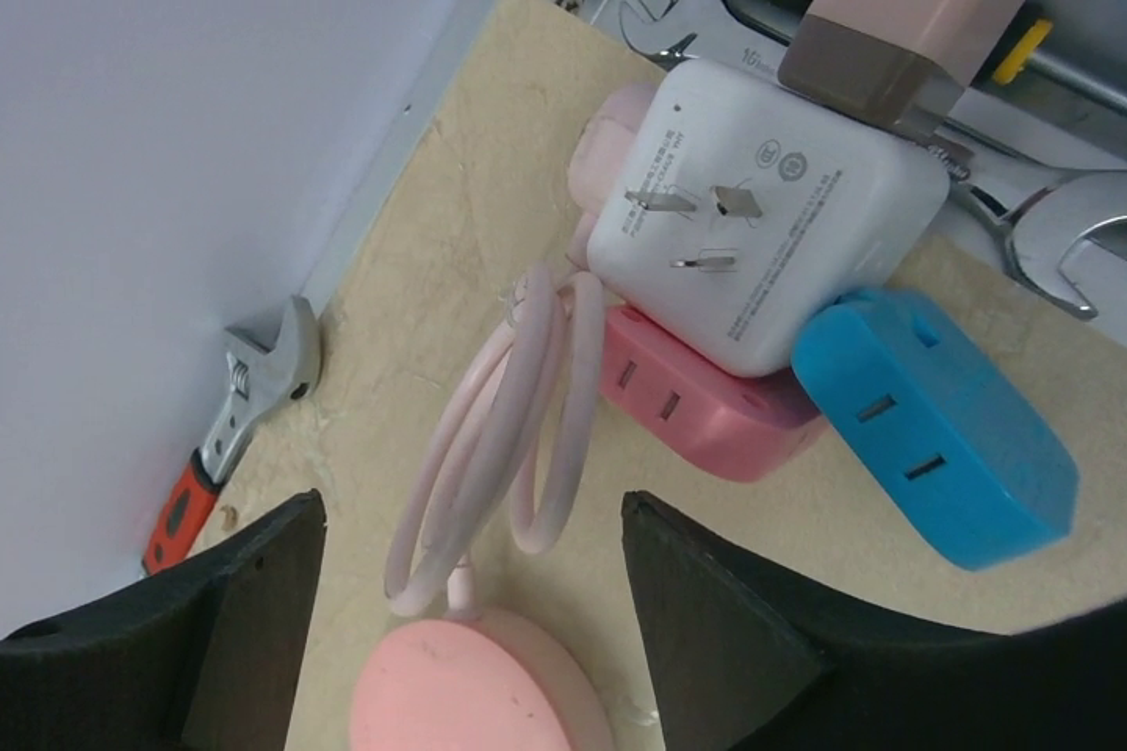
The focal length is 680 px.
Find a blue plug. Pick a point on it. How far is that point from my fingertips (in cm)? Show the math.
Where the fingertips would meet: at (473, 505), depth ≈ 14.8 cm
Blue plug: at (946, 434), depth ≈ 11.6 cm
Ahead = object depth - fingertip depth = 11.6 - 14.8 = -3.2 cm
Right of the fingertips ≈ 8.2 cm
Down from the fingertips ≈ -1.8 cm
Distance = √(ahead² + right² + down²) = √((-3.2)² + 8.2² + (-1.8)²) = 9.0 cm
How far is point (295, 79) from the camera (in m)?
0.283
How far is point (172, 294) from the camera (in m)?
0.317
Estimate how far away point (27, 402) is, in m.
0.309
